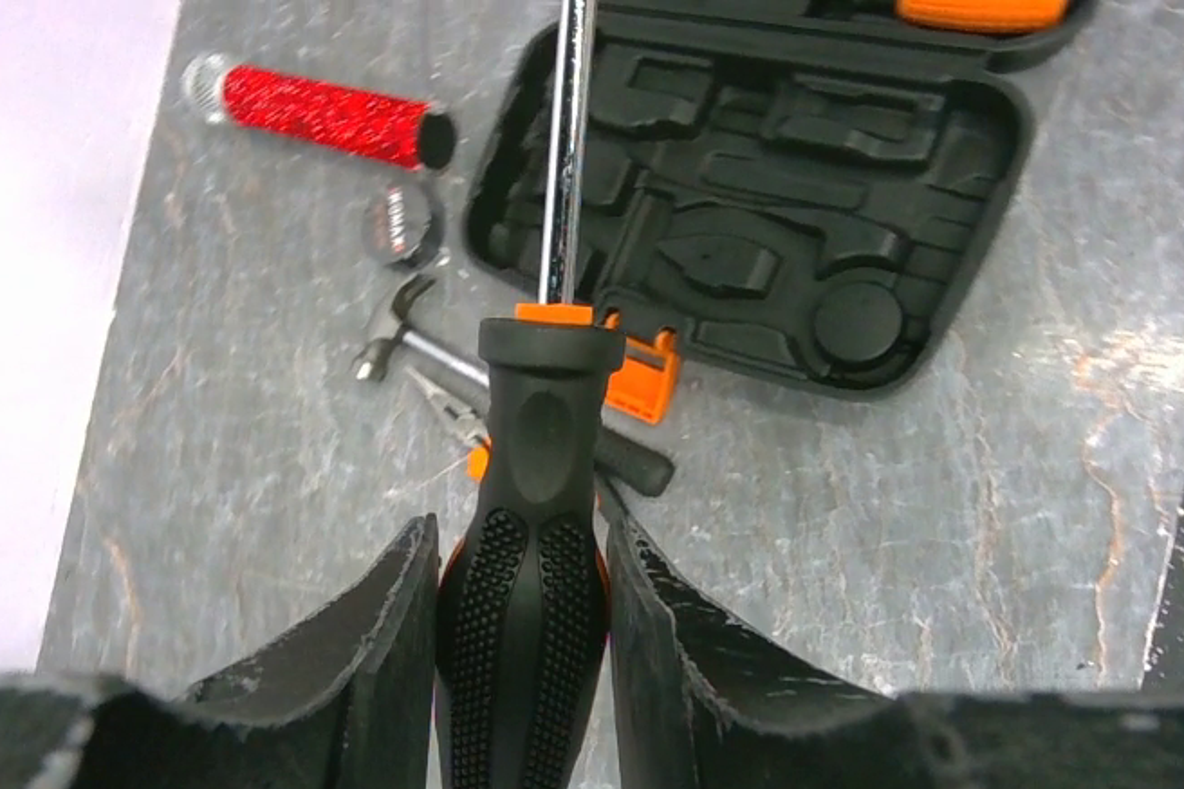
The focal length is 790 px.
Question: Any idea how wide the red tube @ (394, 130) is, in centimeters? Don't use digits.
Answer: Four centimetres

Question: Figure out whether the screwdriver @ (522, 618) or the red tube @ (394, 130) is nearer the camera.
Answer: The screwdriver

